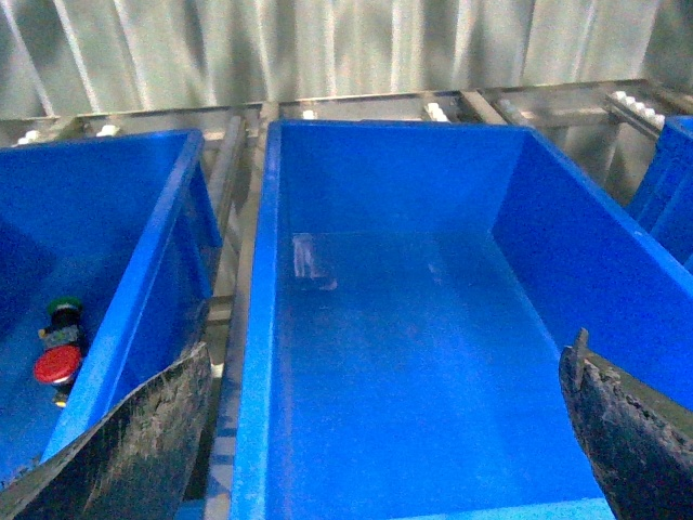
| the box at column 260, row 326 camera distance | 28.5 cm |
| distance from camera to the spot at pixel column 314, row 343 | 50.5 cm |
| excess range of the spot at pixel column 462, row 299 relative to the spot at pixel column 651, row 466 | 49.3 cm |
